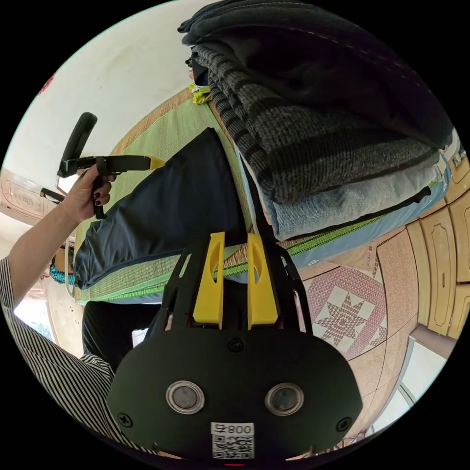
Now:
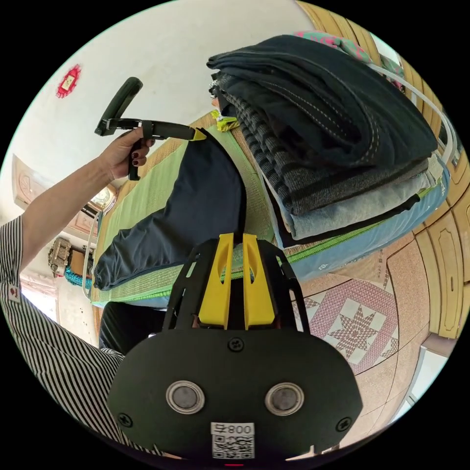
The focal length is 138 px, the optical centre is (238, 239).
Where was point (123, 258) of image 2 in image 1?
[95, 254]
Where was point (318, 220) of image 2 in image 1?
[318, 211]
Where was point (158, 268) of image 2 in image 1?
[124, 264]
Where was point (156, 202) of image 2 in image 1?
[124, 190]
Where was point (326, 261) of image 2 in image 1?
[317, 257]
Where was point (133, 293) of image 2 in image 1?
[106, 292]
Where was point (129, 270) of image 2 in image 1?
[100, 267]
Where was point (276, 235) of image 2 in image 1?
[254, 225]
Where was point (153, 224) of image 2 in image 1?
[120, 214]
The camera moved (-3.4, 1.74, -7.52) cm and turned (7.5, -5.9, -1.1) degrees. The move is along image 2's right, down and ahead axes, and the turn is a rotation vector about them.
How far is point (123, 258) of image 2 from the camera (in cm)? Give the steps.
In image 1: (95, 254)
Lens distortion: too large to triangulate
Depth by eye ≈ 58.2 cm
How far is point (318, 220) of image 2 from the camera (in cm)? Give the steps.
In image 1: (318, 211)
Lens distortion: too large to triangulate
Depth by eye ≈ 17.8 cm
